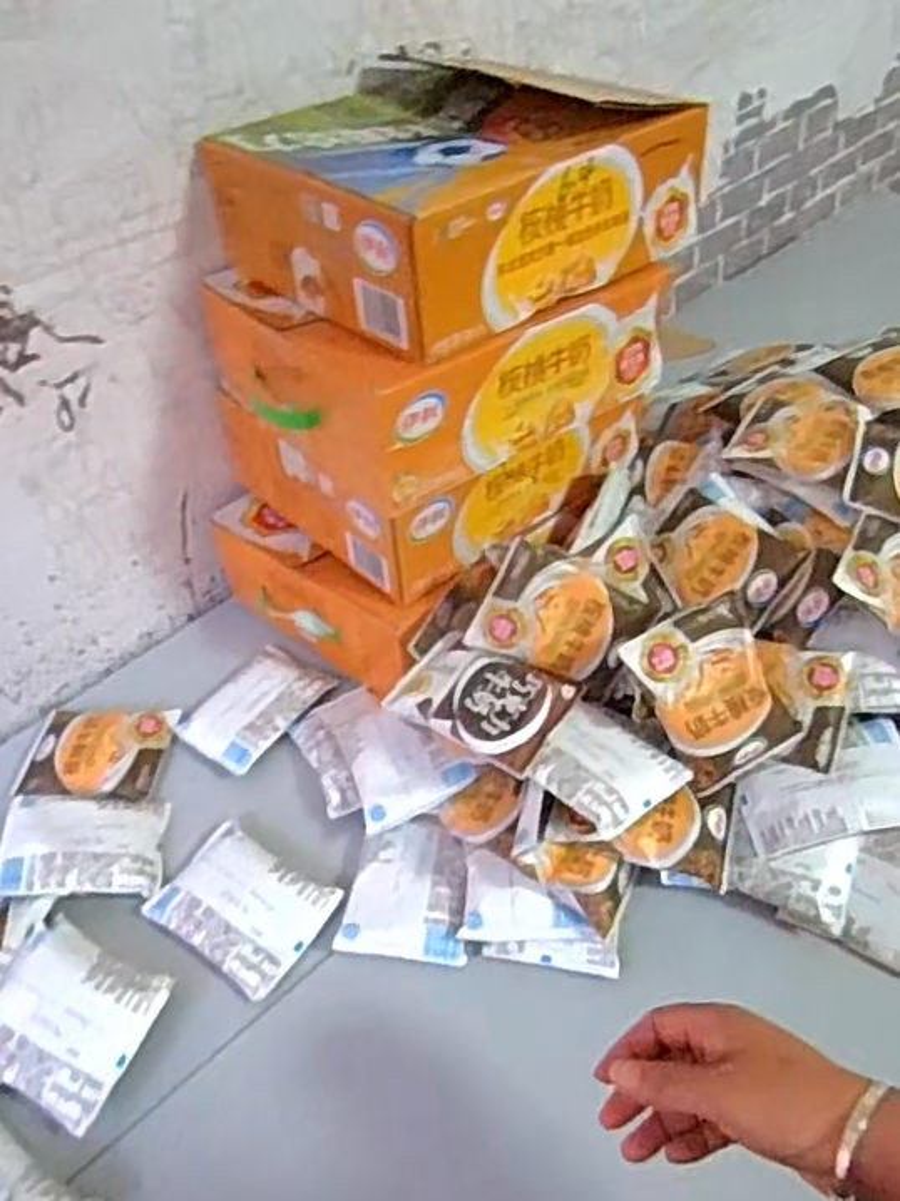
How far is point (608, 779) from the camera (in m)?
0.695
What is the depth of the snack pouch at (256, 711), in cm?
89.2
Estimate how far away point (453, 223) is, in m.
0.730
